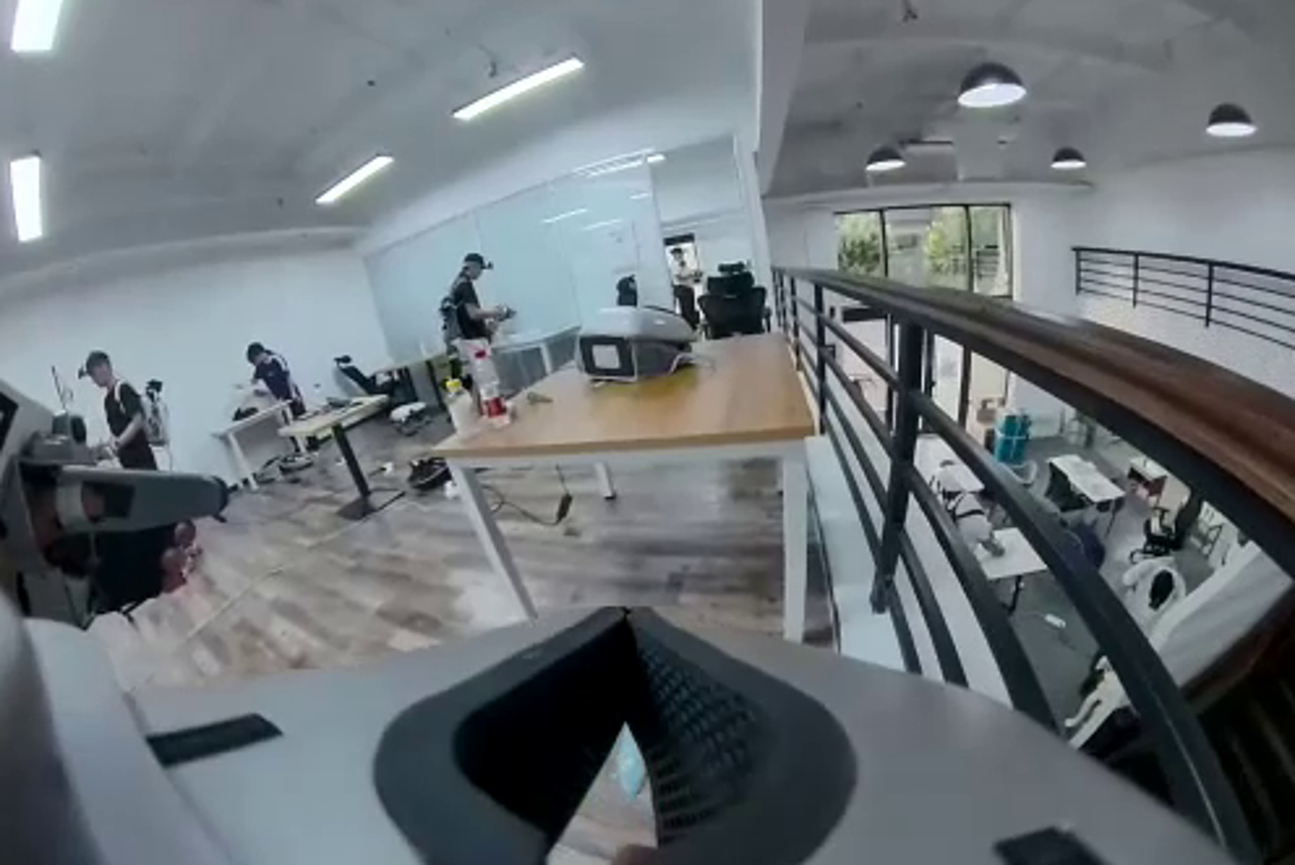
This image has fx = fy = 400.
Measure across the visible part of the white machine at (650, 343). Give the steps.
True span ≈ 39.3 cm
Edges: (578, 343), (690, 343)
Span in the image = 690 − 578 = 112 px
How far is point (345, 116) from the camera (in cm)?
312.3
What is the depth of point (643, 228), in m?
3.954
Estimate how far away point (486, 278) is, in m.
4.616
